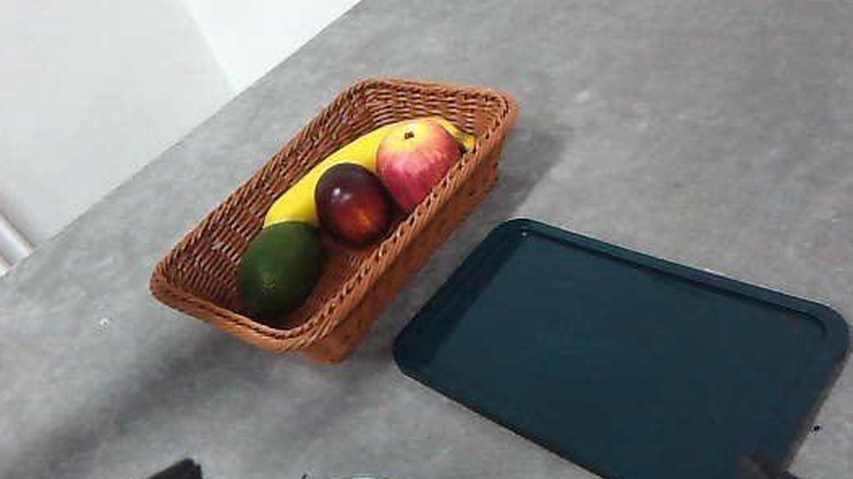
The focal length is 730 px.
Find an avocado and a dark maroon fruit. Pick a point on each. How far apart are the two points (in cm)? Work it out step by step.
Avocado: pixel (282, 271), depth ≈ 54.1 cm
Dark maroon fruit: pixel (353, 203), depth ≈ 56.5 cm
Difference across the image ≈ 7.3 cm
Depth difference = 56.5 − 54.1 = 2.4 cm
Straight-line distance = √(difference across the image² + depth difference²) = √(7.3² + 2.4²) = 7.7 cm
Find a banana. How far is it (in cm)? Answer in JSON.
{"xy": [297, 203], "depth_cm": 60.1}
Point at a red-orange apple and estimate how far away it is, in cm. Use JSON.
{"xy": [418, 162], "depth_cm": 56.5}
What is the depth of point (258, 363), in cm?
55.9
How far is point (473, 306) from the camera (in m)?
0.53
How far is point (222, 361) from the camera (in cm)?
57.1
